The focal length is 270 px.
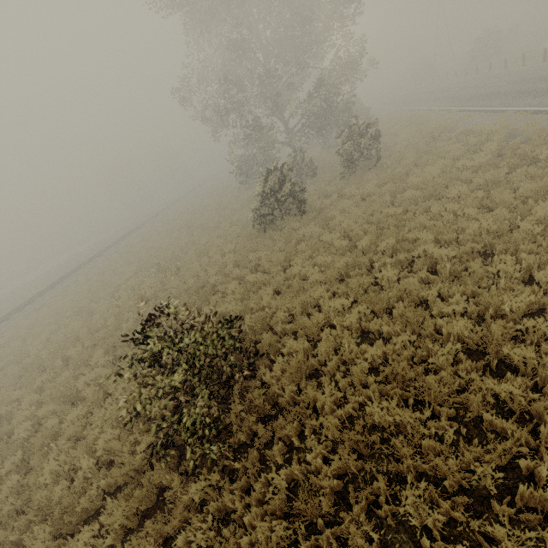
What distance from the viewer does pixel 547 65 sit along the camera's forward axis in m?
19.9

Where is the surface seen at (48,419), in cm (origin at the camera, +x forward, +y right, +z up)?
(870, -717, -461)

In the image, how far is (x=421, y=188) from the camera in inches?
464

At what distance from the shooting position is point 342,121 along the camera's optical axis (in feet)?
69.2

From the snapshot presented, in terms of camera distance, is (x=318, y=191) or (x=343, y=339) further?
(x=318, y=191)

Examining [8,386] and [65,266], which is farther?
[65,266]

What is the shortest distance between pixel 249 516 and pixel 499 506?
3.25 m

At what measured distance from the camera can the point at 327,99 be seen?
19453 millimetres

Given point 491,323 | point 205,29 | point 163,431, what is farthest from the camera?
point 205,29

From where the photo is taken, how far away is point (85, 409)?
7922mm

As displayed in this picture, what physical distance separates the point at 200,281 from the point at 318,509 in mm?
9977

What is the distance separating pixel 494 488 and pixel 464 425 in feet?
2.68

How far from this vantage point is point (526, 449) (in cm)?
327

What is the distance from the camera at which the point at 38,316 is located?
20.3 m

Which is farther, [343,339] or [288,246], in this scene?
[288,246]

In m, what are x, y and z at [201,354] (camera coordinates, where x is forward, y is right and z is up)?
(4.85, -1.28, -1.43)

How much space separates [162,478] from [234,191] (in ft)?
98.4

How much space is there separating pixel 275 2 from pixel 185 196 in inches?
1375

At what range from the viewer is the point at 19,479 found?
21.5 ft

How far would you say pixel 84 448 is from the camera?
21.6ft

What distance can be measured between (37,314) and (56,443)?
1834 centimetres

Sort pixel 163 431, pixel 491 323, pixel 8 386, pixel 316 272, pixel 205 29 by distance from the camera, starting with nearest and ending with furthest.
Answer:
pixel 163 431
pixel 491 323
pixel 316 272
pixel 8 386
pixel 205 29
